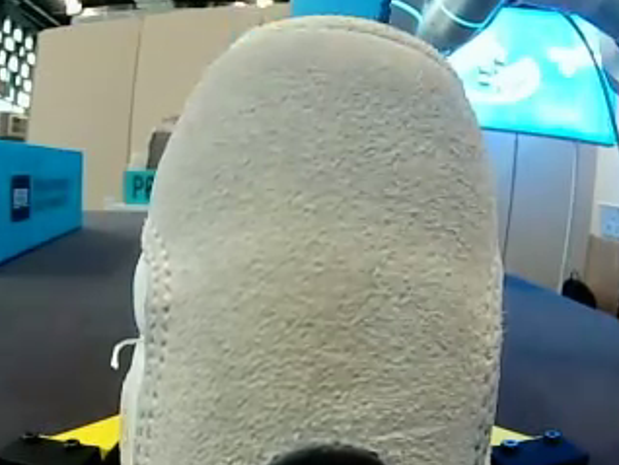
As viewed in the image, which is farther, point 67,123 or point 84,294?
point 67,123

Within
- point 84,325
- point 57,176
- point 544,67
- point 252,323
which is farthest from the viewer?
point 544,67

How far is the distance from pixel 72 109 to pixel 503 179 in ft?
9.08

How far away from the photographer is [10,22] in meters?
4.90

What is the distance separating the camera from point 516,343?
0.27 meters

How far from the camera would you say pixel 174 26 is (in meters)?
2.22

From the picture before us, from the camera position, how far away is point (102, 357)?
0.679ft

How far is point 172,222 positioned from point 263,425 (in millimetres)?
33

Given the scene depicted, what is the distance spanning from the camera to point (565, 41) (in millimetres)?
1497

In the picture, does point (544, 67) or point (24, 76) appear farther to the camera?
point (24, 76)

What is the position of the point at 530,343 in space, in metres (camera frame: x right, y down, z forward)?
(0.167, 0.081, 0.270)

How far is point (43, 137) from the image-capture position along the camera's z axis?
2.27 m

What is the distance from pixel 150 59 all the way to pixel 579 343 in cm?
258.3

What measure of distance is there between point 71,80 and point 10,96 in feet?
15.09

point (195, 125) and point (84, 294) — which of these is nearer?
point (195, 125)

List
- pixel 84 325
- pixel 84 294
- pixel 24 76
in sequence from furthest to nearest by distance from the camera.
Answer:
pixel 24 76
pixel 84 294
pixel 84 325

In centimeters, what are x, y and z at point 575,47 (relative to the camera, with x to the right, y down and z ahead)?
(122.8, -87.3, 147.5)

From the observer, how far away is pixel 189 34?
2.23m

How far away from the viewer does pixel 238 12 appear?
219.0 cm

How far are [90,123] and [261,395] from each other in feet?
8.95

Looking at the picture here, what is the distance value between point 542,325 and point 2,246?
1.830ft

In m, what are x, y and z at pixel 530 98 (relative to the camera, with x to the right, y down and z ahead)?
(1.030, -0.638, 1.655)

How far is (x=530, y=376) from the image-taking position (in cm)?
21.6
